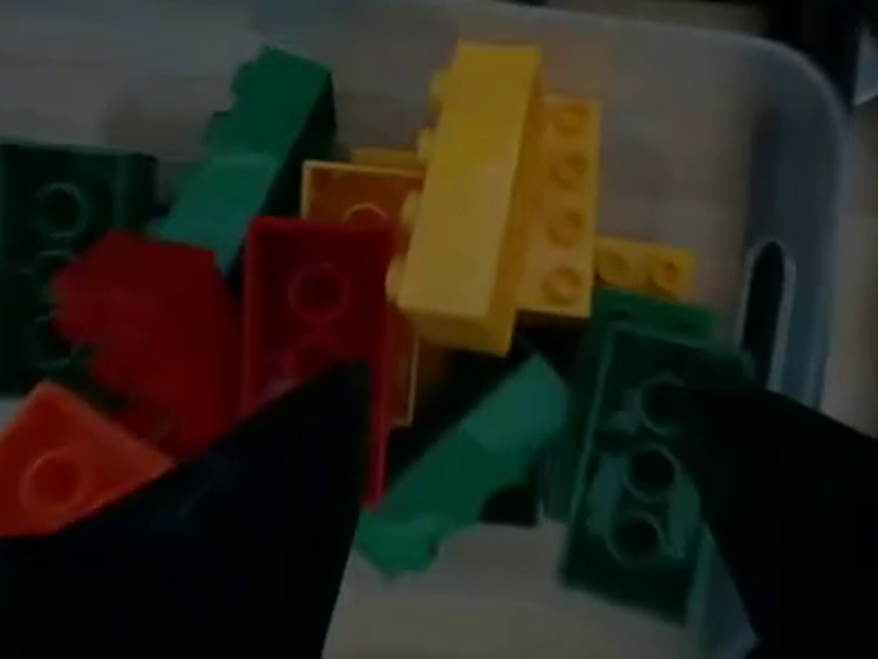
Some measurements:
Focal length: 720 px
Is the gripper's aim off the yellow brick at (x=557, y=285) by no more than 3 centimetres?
yes
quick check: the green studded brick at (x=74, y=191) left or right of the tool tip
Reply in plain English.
Left for the green studded brick at (x=74, y=191).
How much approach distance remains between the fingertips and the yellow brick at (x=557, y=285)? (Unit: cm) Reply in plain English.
7.3 centimetres forward.
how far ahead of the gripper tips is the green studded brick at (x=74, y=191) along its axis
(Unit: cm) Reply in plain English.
Around 7.0 centimetres to go.
